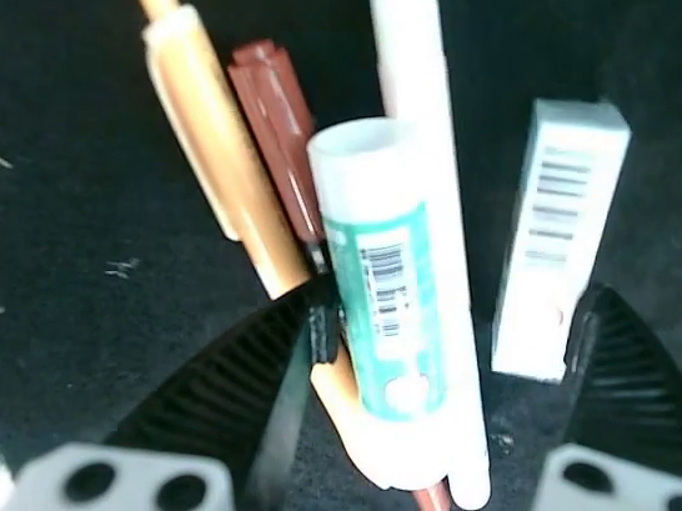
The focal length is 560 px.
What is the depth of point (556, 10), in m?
0.11
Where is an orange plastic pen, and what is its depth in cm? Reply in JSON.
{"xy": [201, 124], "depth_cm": 11.7}
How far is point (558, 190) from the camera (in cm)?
11.3
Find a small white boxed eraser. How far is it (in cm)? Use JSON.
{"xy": [557, 236], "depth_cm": 11.7}
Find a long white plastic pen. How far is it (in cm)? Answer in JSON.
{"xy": [419, 99], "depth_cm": 11.0}
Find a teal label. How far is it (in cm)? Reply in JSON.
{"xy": [382, 274], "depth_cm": 11.1}
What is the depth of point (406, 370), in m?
0.12
